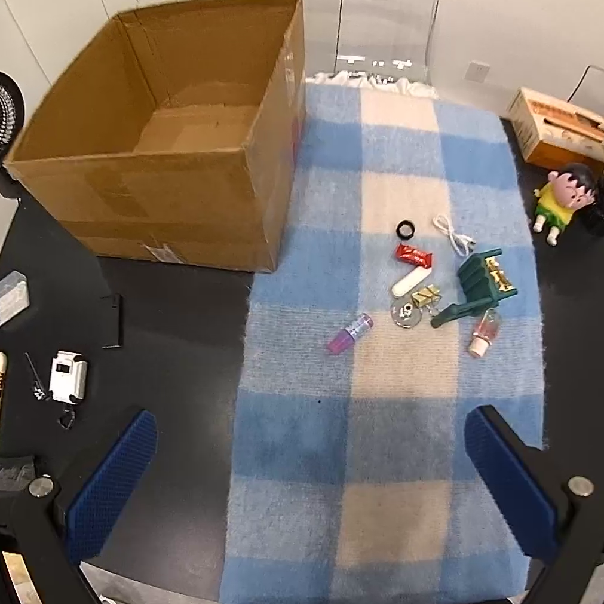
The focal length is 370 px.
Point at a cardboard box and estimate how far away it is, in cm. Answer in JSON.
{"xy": [557, 131], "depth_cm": 47.4}
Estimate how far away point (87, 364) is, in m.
0.41
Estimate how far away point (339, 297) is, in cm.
43.9
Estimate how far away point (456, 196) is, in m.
0.49
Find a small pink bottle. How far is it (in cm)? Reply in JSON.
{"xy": [483, 334], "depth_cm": 41.5}
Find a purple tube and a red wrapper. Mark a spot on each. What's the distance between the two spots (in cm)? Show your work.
Purple tube: at (357, 328), depth: about 41.1 cm
Red wrapper: at (407, 253), depth: about 44.7 cm
Offset in the image plane: about 11.4 cm
Depth offset = 44.7 - 41.1 = 3.6 cm
Total distance = sqrt(offset in the image plane^2 + depth offset^2) = sqrt(11.4^2 + 3.6^2) = 12.0 cm
